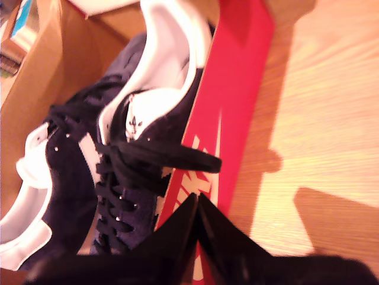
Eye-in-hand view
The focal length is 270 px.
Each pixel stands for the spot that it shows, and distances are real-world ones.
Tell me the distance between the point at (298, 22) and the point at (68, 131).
Around 22.5 centimeters.
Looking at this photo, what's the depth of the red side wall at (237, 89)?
Roughly 21.7 centimeters from the viewpoint.
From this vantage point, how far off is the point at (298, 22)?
Looks like 25.0 centimeters.
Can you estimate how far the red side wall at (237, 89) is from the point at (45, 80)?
It comes to 20.0 centimeters.
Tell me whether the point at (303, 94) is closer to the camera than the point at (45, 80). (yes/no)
yes
